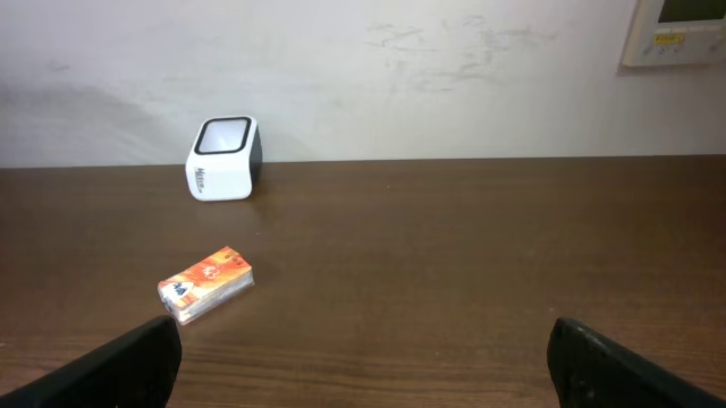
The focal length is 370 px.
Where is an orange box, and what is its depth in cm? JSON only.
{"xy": [207, 282], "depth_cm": 33.6}
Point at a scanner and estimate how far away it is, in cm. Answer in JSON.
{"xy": [222, 159], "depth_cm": 50.9}
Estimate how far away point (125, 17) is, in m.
0.551
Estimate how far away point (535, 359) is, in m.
0.278
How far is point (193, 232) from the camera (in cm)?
45.8
